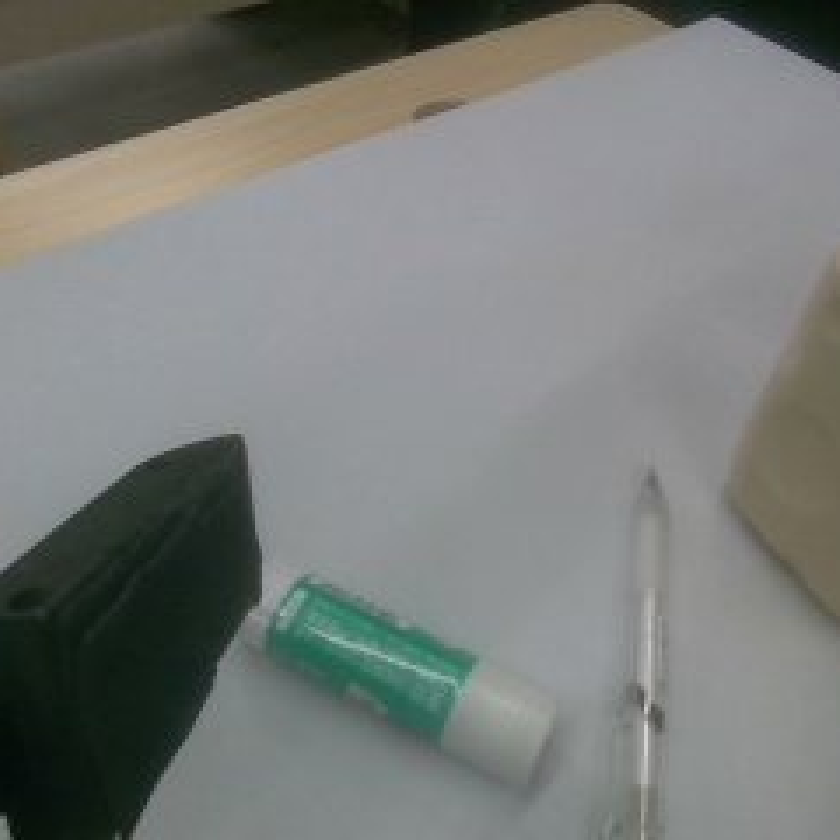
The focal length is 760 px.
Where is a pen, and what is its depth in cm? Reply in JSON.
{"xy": [645, 705], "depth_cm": 21.9}
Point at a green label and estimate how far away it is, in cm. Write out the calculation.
Pixel: (348, 642)
Edges: (279, 613), (455, 698)
Span in the image = sqrt((455 - 279)^2 + (698 - 613)^2) = 195 px
Physical span: about 5.4 cm
Distance from the camera = focal length * physical span / span in the image = 760 * 5.4 / 195 = 21.0 cm
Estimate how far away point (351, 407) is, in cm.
29.1
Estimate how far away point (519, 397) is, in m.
0.304
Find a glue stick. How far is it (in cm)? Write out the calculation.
Pixel: (425, 684)
Edges: (379, 713), (419, 631)
Span in the image = sqrt((419 - 379)^2 + (713 - 631)^2) = 91 px
Physical span: about 2.4 cm
Distance from the camera = focal length * physical span / span in the image = 760 * 2.4 / 91 = 20.0 cm
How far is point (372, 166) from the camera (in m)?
0.400
